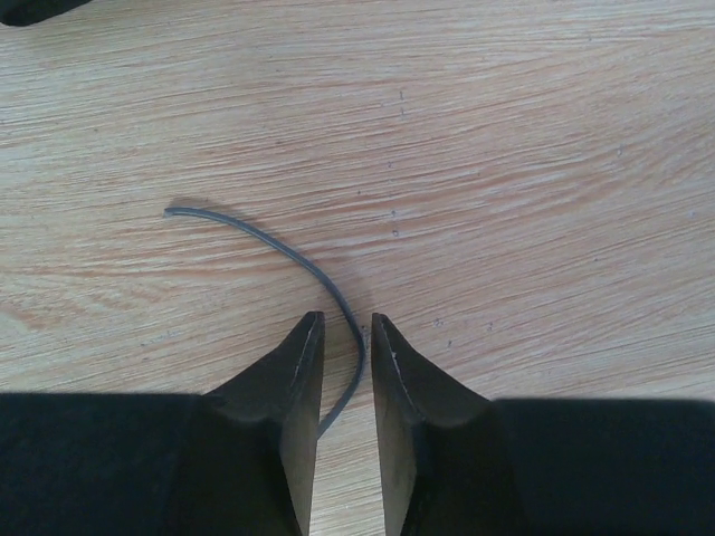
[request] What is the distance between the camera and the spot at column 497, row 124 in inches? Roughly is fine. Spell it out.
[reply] Six inches.
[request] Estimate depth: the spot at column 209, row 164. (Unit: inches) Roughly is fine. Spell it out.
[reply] Six inches.
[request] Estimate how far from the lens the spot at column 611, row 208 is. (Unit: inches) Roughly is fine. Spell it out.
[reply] Seven inches.
